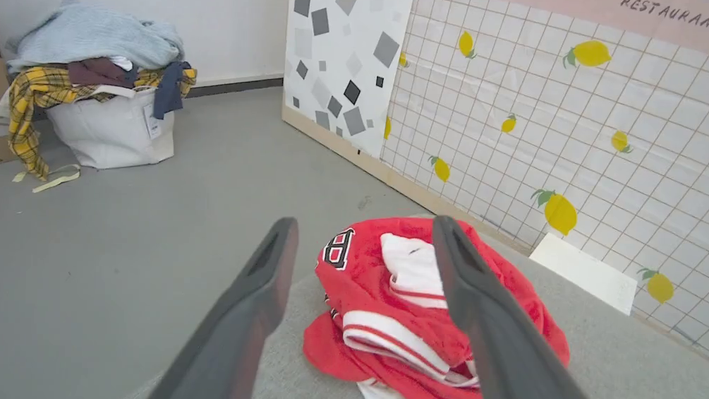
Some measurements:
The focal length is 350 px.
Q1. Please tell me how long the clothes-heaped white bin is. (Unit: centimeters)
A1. 33.1cm.

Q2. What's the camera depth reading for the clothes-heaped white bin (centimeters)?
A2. 101.6cm.

